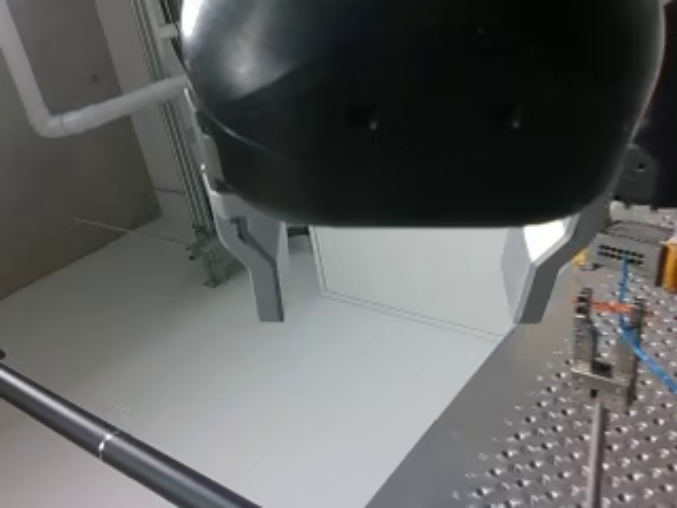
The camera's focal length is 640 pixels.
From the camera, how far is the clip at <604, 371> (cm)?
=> It's 34 cm away.
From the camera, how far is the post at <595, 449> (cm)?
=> It's 36 cm away.
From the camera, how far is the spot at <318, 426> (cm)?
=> It's 152 cm away.
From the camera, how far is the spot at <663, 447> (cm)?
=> It's 44 cm away.
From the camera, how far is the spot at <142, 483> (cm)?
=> It's 54 cm away.
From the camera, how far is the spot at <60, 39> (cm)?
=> It's 242 cm away.
